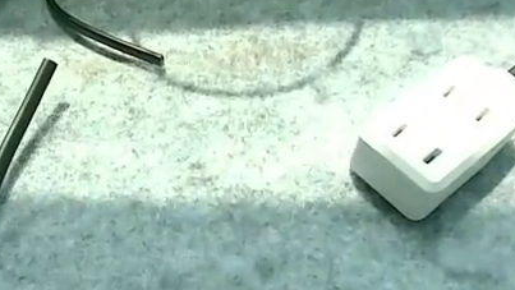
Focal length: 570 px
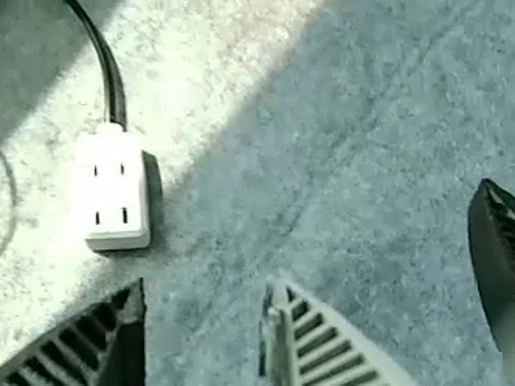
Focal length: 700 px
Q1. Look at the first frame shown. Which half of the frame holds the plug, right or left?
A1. right

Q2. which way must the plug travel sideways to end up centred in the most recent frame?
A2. right

